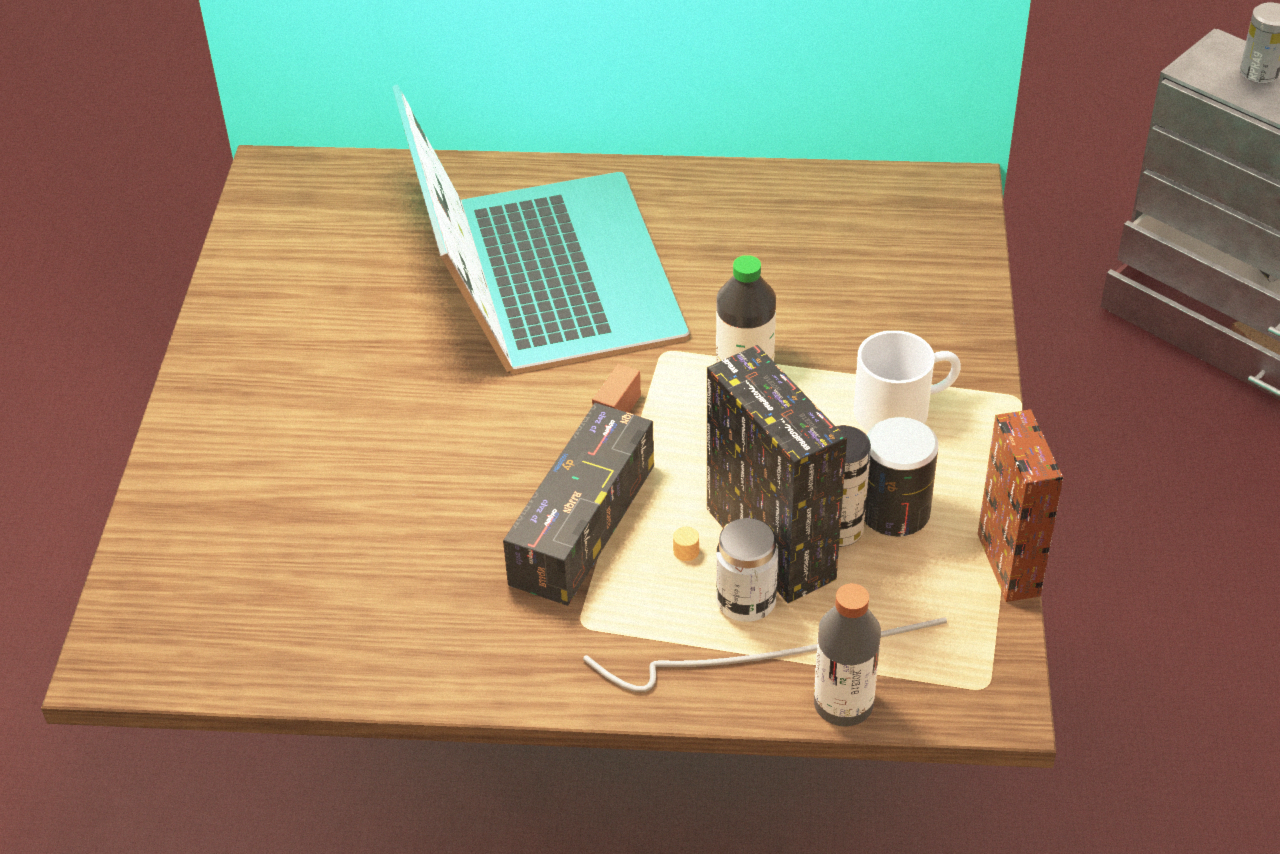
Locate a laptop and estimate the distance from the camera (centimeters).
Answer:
(550, 264), 234.3 centimeters

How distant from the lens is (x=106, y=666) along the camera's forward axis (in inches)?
76.63

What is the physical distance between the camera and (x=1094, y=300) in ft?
12.052

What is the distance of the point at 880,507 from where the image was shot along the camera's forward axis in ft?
6.604

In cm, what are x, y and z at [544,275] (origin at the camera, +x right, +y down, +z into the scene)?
(-11.4, -18.0, 232.9)

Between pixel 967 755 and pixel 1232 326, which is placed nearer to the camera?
pixel 967 755

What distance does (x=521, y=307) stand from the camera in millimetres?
2289

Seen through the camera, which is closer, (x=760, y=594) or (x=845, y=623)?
(x=845, y=623)

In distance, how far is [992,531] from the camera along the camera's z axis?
1.985 metres

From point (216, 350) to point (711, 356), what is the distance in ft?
1.883

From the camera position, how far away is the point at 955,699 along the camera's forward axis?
189.4cm

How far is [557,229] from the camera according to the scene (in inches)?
94.03

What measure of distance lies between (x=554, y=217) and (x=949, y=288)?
48.9 cm

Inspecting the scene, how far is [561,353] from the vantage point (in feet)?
7.329

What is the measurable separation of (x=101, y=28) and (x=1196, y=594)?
8.867ft

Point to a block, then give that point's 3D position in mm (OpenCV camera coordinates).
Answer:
(620, 389), at (-21, -41, 2150)

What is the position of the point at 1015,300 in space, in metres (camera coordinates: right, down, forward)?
(0.706, -0.238, 3.679)

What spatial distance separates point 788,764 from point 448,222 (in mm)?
1144

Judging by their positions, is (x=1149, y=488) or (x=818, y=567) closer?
(x=818, y=567)
